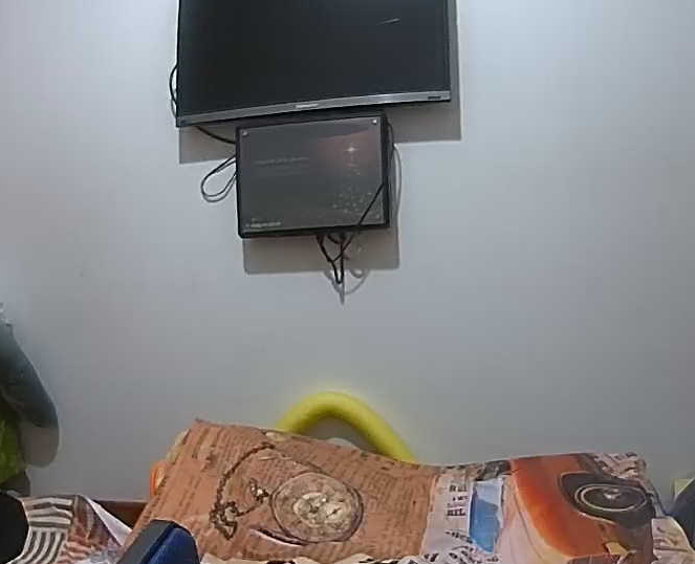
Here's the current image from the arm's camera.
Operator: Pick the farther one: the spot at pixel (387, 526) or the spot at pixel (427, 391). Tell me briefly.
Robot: Looks like the spot at pixel (427, 391).
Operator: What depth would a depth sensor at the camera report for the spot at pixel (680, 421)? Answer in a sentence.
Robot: That's 1.57 meters.
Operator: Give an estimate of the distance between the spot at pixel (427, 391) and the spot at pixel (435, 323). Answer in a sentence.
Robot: I get 0.18 meters.
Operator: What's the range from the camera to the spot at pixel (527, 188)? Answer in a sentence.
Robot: It's about 1.60 meters away.
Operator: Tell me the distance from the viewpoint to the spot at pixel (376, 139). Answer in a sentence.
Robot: I'd say 1.58 meters.
